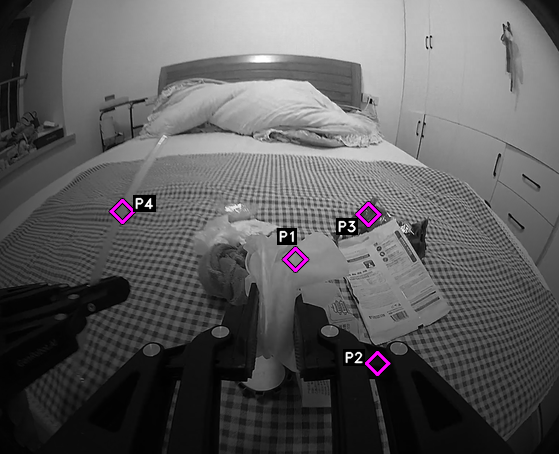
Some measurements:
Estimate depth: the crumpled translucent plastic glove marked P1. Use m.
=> approximately 0.119 m
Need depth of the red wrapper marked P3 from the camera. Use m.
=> approximately 0.372 m
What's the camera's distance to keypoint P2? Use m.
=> approximately 0.064 m
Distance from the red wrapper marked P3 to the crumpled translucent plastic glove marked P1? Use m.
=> approximately 0.295 m
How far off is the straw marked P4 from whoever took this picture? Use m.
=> approximately 0.131 m
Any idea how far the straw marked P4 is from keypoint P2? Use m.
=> approximately 0.172 m
